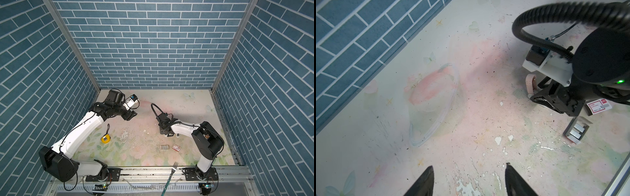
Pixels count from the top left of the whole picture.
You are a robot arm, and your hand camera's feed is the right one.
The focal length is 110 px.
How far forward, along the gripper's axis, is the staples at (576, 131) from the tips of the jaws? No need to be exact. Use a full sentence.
To be level with the staples at (576, 131), the gripper must still advance 167 millimeters.
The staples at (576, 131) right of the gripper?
yes
